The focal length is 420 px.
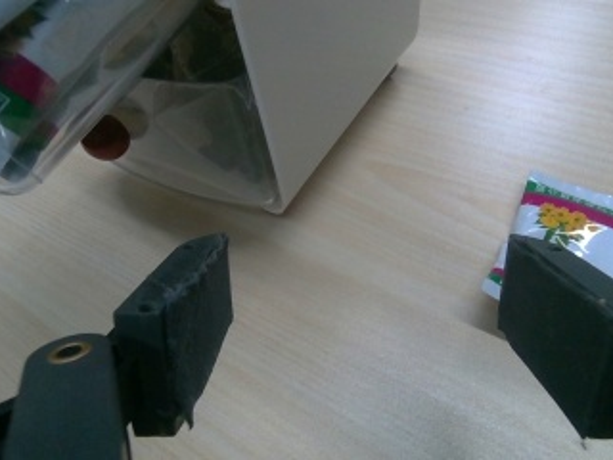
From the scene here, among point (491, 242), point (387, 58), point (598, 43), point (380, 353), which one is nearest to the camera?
point (380, 353)

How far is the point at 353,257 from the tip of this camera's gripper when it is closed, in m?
0.069

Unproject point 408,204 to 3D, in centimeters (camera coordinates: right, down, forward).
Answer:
(4.8, -1.2, 19.4)

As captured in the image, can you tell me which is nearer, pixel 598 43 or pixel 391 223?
pixel 391 223

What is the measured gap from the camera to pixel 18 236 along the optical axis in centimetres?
21.6

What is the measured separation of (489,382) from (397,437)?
0.123ft

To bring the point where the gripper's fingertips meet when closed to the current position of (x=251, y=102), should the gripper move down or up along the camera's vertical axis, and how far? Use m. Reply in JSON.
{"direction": "up", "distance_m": 0.047}

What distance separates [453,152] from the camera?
21.2 centimetres

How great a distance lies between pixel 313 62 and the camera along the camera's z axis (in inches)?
6.07

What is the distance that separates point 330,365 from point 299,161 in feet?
0.265

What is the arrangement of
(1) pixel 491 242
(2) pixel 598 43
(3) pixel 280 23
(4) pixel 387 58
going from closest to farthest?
1. (3) pixel 280 23
2. (1) pixel 491 242
3. (4) pixel 387 58
4. (2) pixel 598 43

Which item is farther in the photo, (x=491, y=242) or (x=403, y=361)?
(x=491, y=242)

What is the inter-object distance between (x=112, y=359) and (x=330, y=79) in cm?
14.0

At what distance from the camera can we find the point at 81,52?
9.0 centimetres

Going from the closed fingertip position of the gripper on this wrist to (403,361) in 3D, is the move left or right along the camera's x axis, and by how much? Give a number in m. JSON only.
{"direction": "right", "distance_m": 0.021}

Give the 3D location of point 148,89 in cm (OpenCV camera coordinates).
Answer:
(-5.6, -5.0, 15.1)

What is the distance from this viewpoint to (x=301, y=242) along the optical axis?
189mm

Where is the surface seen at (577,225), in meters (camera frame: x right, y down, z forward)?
(0.111, -0.002, 0.164)

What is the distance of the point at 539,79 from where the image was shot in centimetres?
24.0

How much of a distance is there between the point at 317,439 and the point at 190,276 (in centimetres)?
8.9

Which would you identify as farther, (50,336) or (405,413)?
(50,336)

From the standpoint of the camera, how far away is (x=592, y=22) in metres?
0.271

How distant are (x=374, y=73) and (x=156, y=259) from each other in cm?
14.0

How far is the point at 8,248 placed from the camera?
0.211m

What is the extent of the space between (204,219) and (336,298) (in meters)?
0.079

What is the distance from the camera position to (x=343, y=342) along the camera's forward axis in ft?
0.515

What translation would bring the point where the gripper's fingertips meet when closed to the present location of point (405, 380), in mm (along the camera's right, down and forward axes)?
(21, 47, 34)
